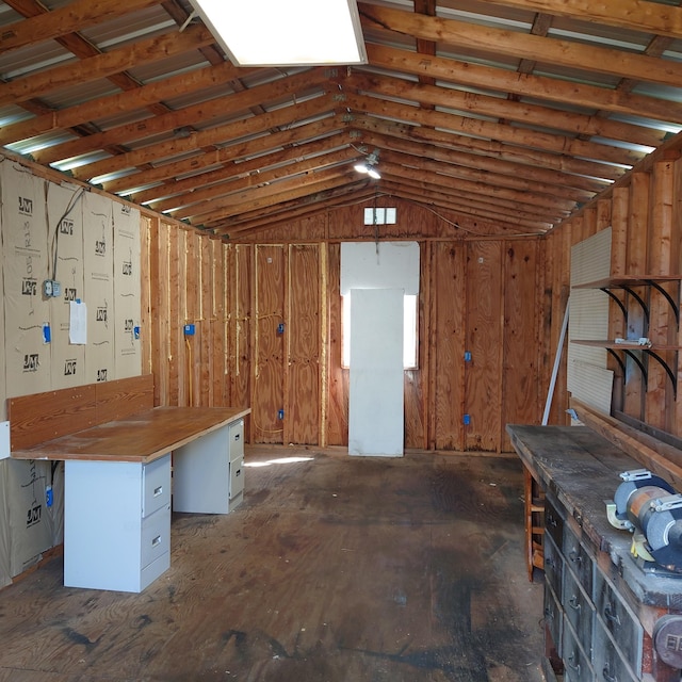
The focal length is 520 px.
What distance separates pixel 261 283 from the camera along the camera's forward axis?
6691 millimetres

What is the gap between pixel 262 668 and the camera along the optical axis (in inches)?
95.7

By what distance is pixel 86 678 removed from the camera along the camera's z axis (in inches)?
92.5

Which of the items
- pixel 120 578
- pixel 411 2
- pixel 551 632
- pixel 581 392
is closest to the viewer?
pixel 551 632

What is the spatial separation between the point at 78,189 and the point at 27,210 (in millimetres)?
552

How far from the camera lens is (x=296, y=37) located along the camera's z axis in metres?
2.15

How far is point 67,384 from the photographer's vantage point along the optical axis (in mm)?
3619

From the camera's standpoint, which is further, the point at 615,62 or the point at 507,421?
the point at 507,421

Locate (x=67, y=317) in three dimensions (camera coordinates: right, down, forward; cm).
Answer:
(-193, -17, 364)

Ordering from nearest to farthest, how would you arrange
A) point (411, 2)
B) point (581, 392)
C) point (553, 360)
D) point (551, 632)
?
point (551, 632) < point (411, 2) < point (581, 392) < point (553, 360)

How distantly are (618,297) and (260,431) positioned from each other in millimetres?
4654

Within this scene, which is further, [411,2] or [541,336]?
[541,336]

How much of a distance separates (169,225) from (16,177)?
202 centimetres

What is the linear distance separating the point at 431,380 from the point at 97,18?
500cm

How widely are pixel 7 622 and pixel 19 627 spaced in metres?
0.09

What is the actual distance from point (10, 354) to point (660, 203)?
3934 mm

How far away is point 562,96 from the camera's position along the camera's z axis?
285 cm

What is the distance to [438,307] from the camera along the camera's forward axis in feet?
20.8

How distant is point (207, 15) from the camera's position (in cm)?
197

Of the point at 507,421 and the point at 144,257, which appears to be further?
the point at 507,421

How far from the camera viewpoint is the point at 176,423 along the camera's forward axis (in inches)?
155

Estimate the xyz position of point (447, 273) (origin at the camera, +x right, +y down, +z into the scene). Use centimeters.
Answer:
(130, -83, 633)

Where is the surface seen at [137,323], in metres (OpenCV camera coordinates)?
(-1.79, -0.16, 4.57)
